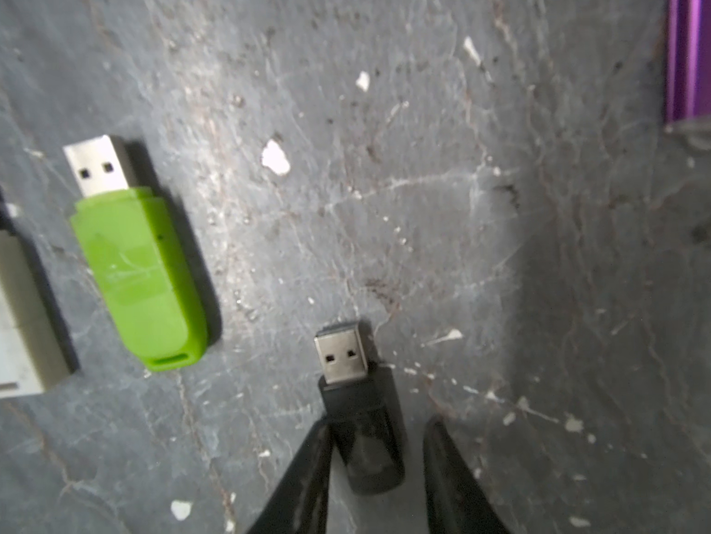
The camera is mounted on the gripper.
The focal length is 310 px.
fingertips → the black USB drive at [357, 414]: 1.4 cm
